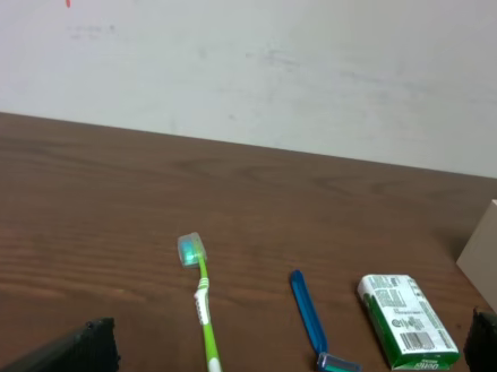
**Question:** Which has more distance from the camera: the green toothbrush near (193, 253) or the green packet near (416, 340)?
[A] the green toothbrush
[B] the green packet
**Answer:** A

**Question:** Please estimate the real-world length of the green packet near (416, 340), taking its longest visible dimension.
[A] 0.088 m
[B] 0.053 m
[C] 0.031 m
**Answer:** A

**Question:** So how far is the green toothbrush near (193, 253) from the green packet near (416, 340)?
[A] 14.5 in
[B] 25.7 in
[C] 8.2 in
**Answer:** C

